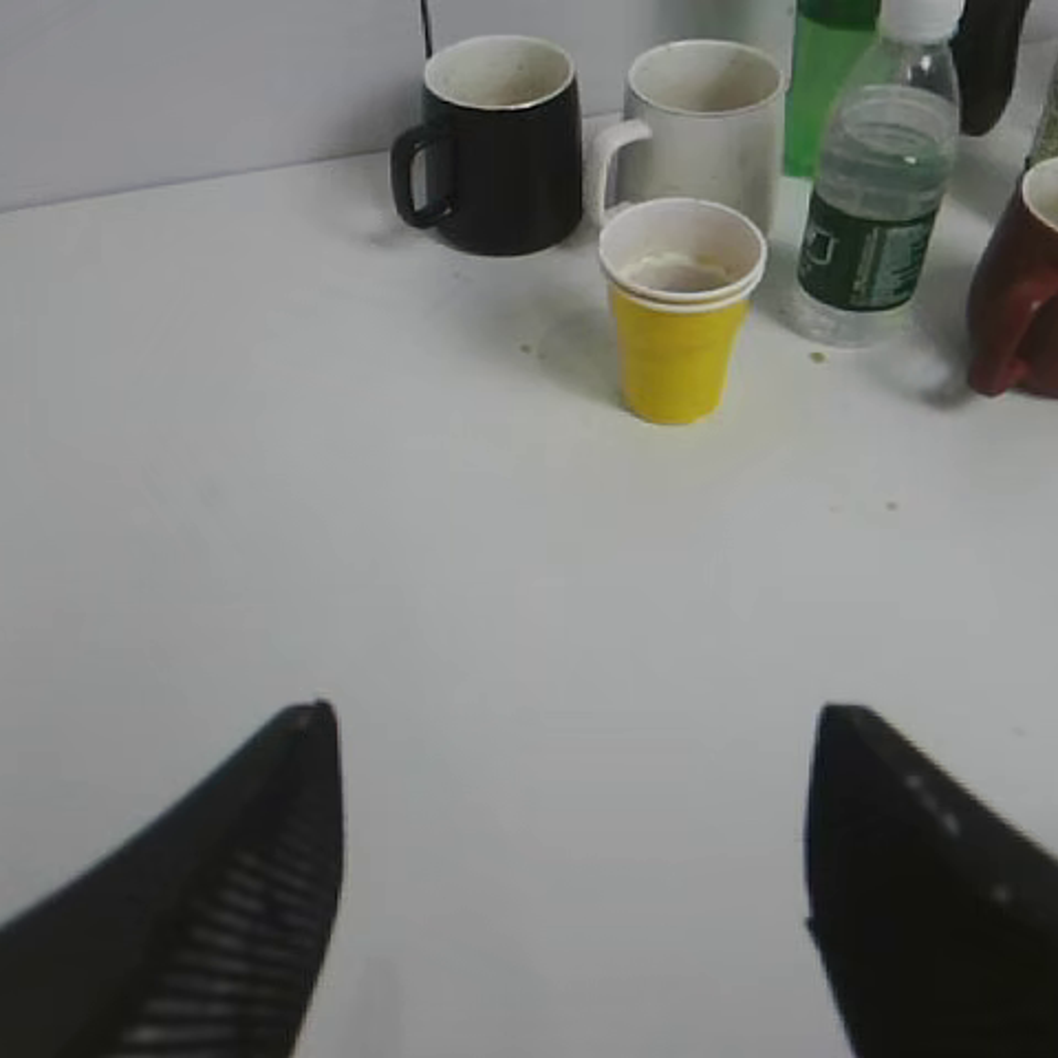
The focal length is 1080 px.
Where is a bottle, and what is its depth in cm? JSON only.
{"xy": [891, 133], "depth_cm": 47.0}
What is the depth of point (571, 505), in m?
0.474
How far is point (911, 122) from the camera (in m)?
0.466
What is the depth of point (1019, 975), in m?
0.076
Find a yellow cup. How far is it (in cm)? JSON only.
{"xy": [682, 258], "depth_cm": 50.0}
